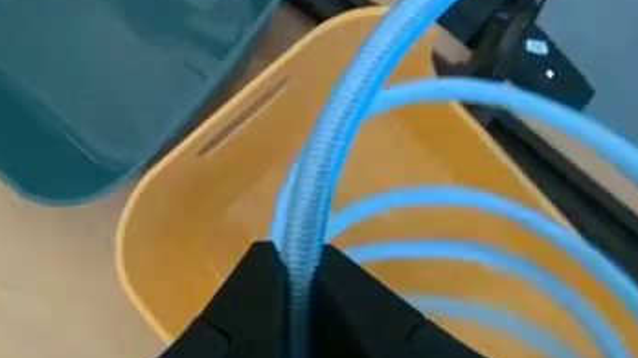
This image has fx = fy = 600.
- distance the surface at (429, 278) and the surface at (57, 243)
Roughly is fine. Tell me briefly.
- 18 cm or so.
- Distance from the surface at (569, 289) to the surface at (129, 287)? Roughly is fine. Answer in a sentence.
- They're about 19 cm apart.
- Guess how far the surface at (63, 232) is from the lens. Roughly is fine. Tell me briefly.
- Roughly 28 cm.
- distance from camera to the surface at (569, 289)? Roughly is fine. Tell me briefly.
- Somewhere near 28 cm.
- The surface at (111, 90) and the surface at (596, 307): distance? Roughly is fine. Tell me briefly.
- ~24 cm
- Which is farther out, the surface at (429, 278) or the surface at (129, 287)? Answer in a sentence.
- The surface at (429, 278) is the more distant one.
